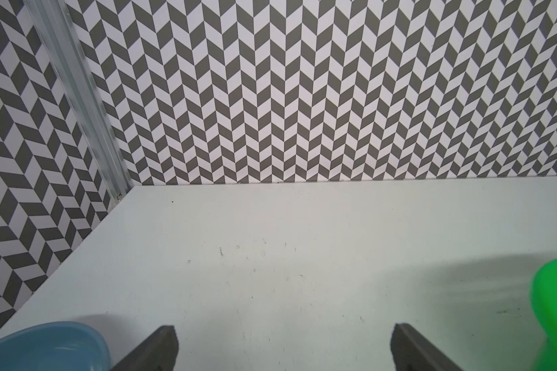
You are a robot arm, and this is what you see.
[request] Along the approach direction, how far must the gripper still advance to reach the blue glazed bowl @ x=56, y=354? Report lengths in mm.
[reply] 63 mm
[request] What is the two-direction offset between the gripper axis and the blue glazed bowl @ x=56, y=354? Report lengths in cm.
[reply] Left by 19.7 cm, then down by 13.1 cm
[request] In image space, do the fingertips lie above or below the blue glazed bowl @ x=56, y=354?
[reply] Above
